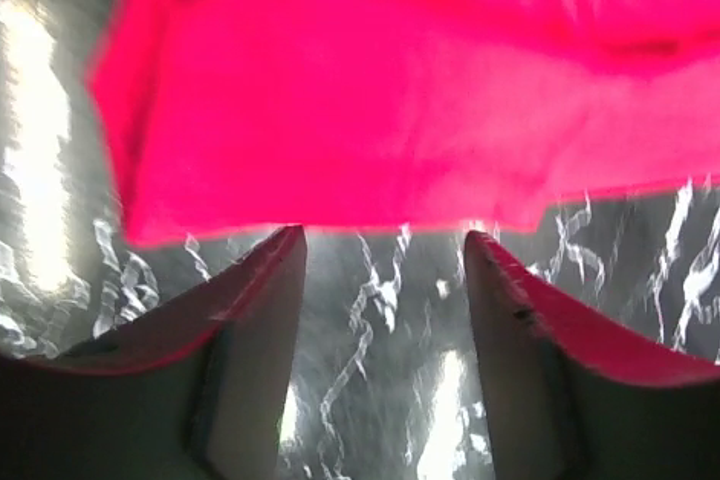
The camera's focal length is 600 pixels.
my fingertips and the red cloth at pixel 439,6, less than 6 centimetres apart?
Nope.

